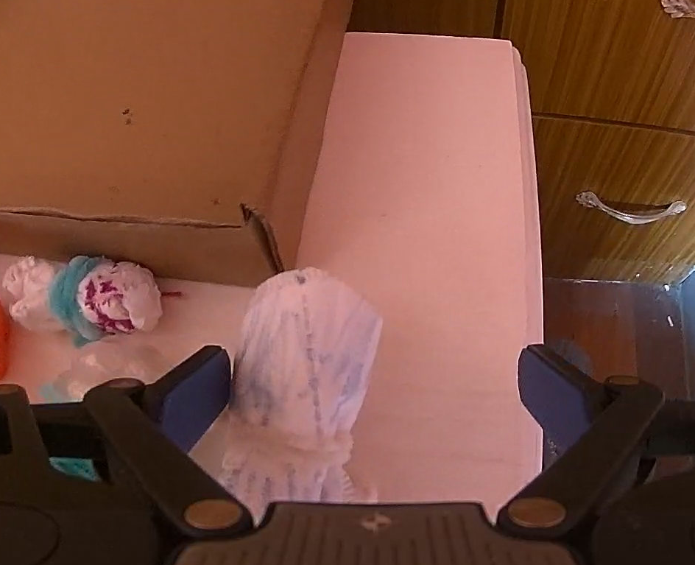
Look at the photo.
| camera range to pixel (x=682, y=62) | 11.5 in |
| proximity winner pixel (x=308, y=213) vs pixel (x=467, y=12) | pixel (x=308, y=213) |
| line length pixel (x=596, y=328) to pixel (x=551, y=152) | 11.8 in |
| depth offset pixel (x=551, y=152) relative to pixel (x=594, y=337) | -8.1 in |
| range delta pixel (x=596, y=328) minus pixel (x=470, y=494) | 18.5 in |
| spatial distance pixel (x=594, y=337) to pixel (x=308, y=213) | 20.9 in |
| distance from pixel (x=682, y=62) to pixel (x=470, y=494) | 12.4 in |
